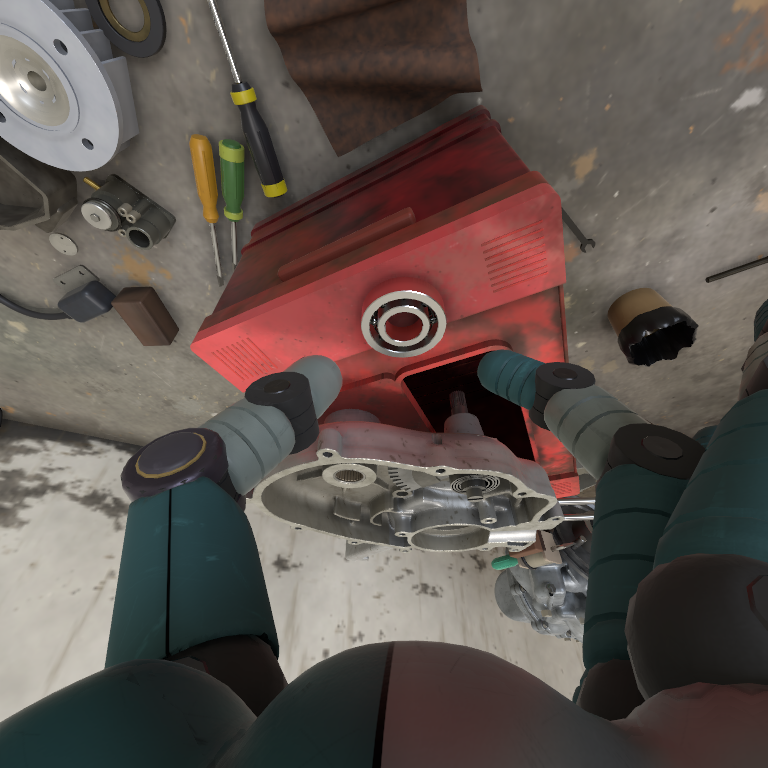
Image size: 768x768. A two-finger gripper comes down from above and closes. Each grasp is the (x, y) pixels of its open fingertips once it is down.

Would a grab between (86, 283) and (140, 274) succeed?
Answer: No

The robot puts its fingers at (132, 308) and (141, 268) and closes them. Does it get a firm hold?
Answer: No

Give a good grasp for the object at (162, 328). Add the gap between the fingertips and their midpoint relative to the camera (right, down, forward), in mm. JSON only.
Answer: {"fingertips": [[106, 287], [166, 291]], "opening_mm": 74, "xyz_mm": [-320, -123, 445]}

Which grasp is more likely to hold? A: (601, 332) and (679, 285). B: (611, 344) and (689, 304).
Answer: B

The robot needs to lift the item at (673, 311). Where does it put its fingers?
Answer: [[614, 349], [691, 308]]

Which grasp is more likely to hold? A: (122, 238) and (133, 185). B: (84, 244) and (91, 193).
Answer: A

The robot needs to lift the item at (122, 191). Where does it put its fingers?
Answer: [[96, 173], [167, 248]]

